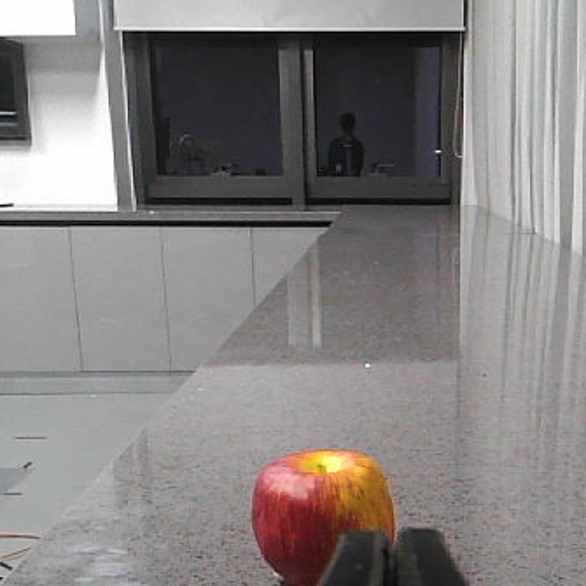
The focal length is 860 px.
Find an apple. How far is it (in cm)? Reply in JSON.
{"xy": [313, 495], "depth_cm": 41.4}
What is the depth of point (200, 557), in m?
0.480
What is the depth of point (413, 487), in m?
0.587
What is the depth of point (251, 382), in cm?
86.8
